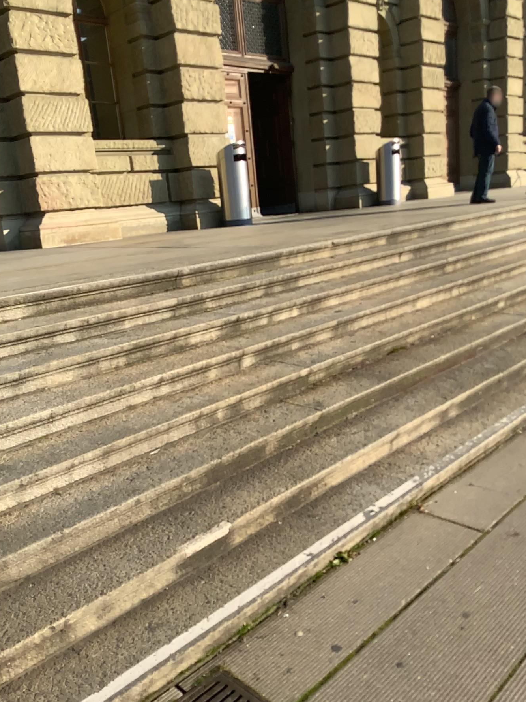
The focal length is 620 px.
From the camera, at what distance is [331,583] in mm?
2549

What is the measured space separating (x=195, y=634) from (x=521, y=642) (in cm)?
112

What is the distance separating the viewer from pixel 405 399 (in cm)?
385

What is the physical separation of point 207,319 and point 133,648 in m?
2.44

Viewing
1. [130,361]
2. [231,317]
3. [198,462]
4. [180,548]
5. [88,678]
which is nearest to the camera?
[88,678]

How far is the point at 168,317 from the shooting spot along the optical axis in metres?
4.15

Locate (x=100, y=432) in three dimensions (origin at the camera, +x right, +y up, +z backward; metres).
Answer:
(-0.78, -0.39, -3.02)

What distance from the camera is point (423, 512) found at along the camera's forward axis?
304 centimetres

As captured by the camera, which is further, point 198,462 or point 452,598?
point 198,462

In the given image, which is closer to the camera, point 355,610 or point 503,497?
point 355,610

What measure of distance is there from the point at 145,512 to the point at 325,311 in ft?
8.34

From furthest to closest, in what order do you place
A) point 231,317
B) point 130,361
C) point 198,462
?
point 231,317
point 130,361
point 198,462

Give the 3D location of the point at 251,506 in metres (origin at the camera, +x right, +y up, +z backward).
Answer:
(-0.05, -0.69, -2.79)

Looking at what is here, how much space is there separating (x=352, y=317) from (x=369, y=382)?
37.5 inches

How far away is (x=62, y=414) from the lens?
3065mm

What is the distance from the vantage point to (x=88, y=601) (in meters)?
2.19

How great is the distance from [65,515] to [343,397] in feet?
5.82

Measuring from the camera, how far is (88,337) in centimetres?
369

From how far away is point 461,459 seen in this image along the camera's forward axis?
132 inches

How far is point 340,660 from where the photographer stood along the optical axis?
2.14m

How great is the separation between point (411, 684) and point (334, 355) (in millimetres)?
2367

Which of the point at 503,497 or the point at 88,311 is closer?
the point at 503,497

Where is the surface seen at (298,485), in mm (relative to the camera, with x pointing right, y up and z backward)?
(172, -642, -2971)
